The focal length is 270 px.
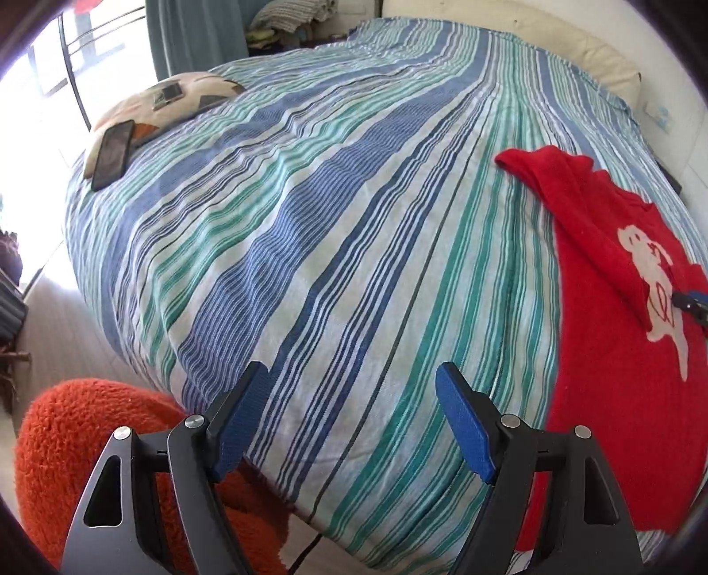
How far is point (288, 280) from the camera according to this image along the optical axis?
17.1 centimetres

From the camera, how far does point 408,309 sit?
16.0 cm

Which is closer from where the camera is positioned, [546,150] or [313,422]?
[313,422]

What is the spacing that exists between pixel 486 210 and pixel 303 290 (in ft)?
0.552

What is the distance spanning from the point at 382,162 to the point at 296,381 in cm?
21.1

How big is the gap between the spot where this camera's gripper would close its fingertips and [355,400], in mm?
23

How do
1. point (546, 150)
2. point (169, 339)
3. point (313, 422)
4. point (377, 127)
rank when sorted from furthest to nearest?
point (377, 127)
point (546, 150)
point (169, 339)
point (313, 422)

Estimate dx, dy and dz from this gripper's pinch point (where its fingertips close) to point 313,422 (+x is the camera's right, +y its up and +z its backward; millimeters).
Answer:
(-19, -34, -3)

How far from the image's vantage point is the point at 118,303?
20.1 centimetres

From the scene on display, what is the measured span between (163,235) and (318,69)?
0.619 m

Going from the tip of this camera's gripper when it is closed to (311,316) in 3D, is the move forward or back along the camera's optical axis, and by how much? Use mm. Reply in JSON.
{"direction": "forward", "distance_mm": 28}

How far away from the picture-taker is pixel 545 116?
417mm

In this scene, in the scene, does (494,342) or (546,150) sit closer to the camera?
(494,342)

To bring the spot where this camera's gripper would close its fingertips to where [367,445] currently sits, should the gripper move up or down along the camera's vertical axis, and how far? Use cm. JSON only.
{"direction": "down", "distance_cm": 4.5}

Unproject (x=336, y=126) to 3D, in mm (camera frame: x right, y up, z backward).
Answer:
(-16, 209, -296)

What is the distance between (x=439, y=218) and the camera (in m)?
0.201

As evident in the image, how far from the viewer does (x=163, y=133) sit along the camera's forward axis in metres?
0.349

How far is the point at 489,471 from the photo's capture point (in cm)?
5.6

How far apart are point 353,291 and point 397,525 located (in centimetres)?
14.4

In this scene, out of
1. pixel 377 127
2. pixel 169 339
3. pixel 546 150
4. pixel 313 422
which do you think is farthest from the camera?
pixel 377 127

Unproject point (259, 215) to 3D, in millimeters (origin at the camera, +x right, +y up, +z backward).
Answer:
(-74, 64, -208)

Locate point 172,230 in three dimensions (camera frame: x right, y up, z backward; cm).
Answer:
(-15.8, 5.7, -20.3)

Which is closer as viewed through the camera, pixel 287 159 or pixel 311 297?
pixel 311 297

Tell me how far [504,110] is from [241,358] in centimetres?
57.8

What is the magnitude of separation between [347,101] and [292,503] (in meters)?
0.478

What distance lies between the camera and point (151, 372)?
17.2cm

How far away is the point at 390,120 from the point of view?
302mm
